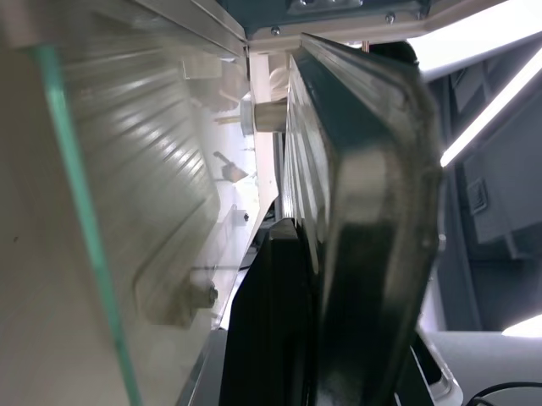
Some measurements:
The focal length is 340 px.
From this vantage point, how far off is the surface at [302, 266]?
Its depth is about 6.6 cm.
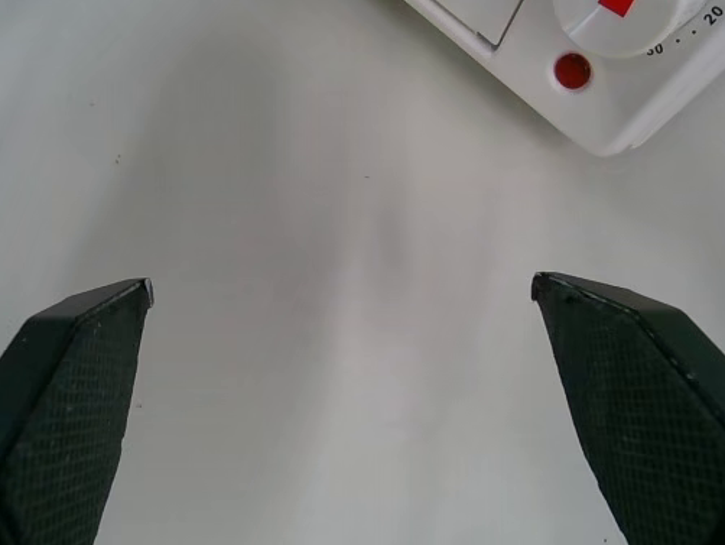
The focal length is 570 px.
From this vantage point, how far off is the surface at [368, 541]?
Its depth is about 16.8 cm.
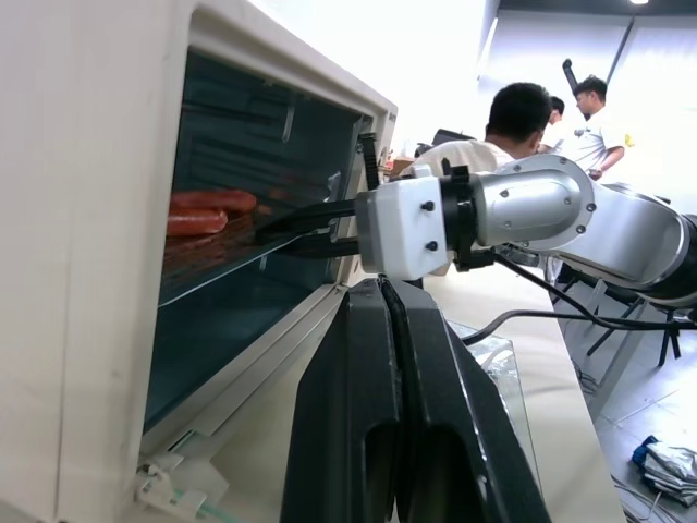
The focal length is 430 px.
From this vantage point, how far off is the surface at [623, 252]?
Its depth is about 26.4 cm.
